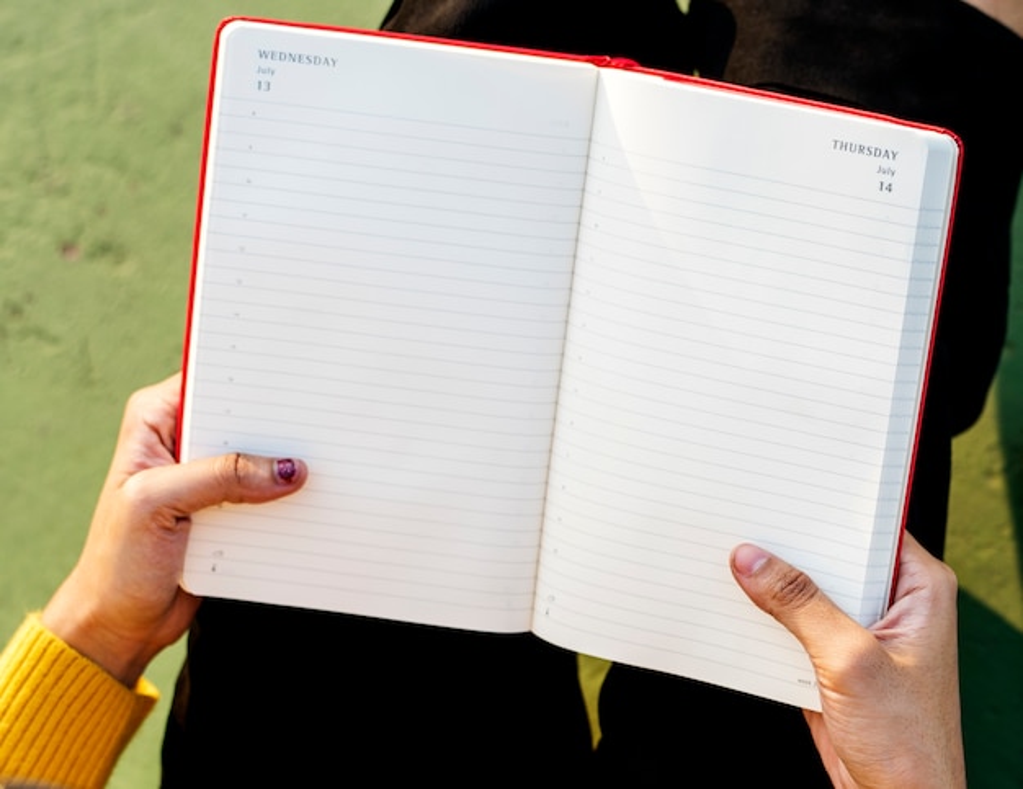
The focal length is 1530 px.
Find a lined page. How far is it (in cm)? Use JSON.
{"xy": [736, 374], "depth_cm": 55.2}
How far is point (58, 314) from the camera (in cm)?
81.3
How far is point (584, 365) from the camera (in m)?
0.558
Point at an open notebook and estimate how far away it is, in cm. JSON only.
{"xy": [559, 340], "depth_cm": 56.2}
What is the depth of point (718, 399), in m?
0.554
